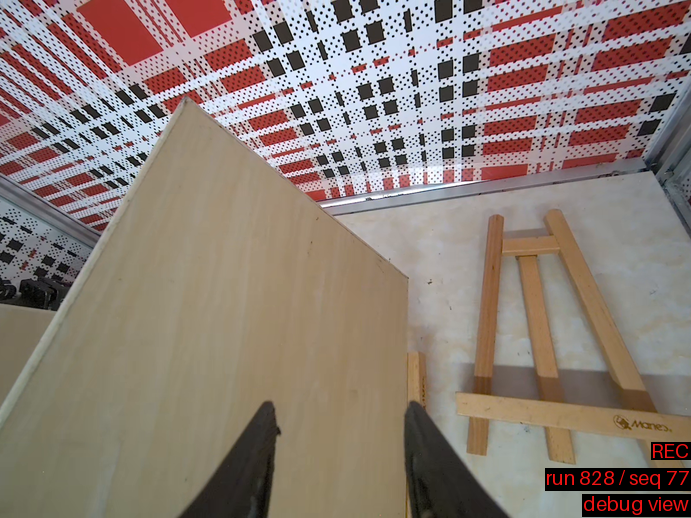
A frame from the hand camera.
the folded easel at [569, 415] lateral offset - 8.5 inches to the right
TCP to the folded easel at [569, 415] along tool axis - 4.7 inches
